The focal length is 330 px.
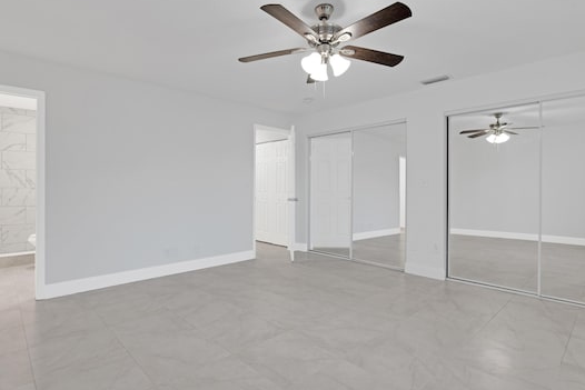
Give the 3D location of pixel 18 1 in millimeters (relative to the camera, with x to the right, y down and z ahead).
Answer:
(-2126, -1502, 2451)

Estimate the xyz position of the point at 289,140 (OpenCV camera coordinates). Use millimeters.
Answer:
(-57, -1025, 6108)

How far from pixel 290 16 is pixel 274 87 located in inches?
101

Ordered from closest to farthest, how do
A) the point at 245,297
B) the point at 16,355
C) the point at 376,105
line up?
the point at 16,355 → the point at 245,297 → the point at 376,105

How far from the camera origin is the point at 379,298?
12.5ft

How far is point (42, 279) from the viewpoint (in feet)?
12.0

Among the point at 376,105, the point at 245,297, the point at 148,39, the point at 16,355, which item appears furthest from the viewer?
the point at 376,105

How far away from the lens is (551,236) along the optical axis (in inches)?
157

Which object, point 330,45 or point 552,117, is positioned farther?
point 552,117

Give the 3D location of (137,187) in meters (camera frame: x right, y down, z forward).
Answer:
(-2.10, -0.11, 4.38)

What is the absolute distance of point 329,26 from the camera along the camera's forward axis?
2665 millimetres

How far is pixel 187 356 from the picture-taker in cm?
248

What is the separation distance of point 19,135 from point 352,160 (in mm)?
5808

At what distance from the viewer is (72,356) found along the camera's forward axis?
2.46 m

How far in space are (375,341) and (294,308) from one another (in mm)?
991

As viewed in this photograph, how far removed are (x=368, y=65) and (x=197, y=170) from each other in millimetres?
2879

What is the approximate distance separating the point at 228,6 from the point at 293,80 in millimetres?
1886

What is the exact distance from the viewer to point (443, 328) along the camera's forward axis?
9.92ft

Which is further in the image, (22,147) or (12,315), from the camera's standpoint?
(22,147)

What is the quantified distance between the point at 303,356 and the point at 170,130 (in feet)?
11.8

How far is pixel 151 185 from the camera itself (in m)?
4.52

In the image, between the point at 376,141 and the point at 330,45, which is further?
the point at 376,141

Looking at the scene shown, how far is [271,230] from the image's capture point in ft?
23.9
